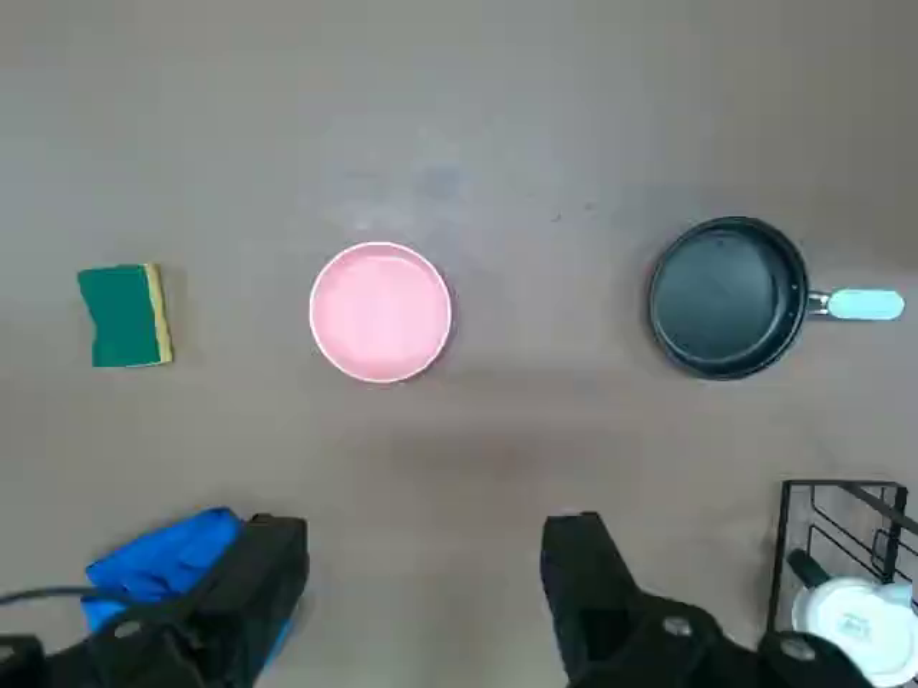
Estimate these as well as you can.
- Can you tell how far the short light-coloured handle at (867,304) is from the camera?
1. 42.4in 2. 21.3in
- 2. 21.3in
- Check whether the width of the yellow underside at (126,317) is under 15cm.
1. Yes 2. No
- 1. Yes
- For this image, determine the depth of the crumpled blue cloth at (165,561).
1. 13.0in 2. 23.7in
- 2. 23.7in
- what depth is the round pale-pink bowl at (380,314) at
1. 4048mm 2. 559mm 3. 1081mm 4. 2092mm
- 2. 559mm
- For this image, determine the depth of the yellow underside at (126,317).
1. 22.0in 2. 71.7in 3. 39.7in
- 1. 22.0in
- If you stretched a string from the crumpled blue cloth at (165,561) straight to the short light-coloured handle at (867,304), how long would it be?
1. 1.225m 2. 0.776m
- 2. 0.776m
